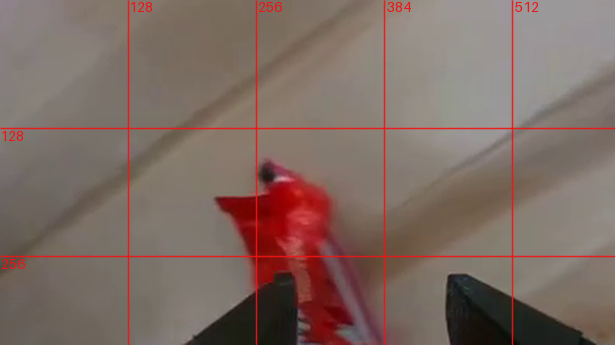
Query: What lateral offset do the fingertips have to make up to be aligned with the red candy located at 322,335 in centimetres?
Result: left by 1.2
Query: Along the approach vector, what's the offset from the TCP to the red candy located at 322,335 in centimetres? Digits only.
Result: 2.0
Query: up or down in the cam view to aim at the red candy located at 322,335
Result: down
